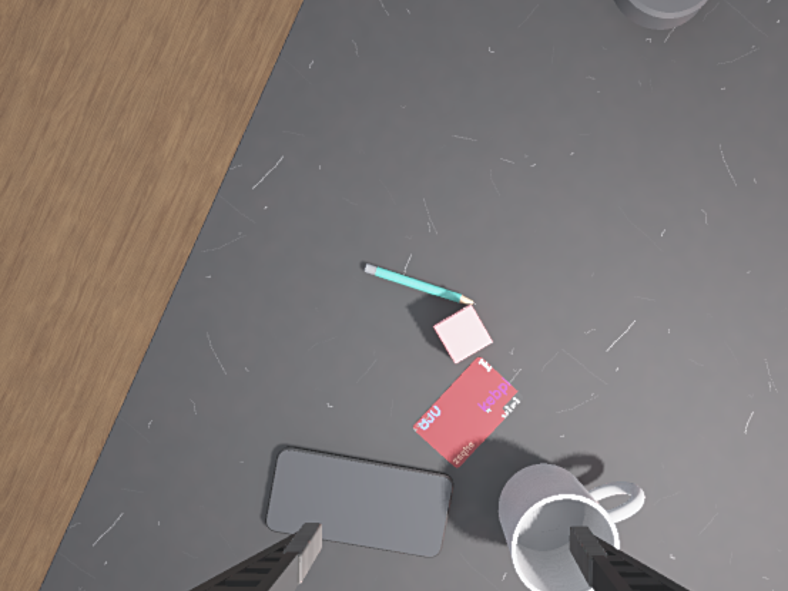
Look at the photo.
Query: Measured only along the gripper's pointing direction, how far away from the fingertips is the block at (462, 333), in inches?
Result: Close to 10.4 in.
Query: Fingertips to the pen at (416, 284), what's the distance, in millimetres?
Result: Close to 308 mm.
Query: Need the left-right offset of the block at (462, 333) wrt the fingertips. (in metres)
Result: 0.011 m to the right to line up with the block at (462, 333).
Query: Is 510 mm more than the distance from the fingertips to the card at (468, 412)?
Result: Yes.
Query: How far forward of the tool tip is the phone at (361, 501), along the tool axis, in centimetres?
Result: About 29.2 cm along the axis.
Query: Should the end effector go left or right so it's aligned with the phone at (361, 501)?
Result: Left, I think.
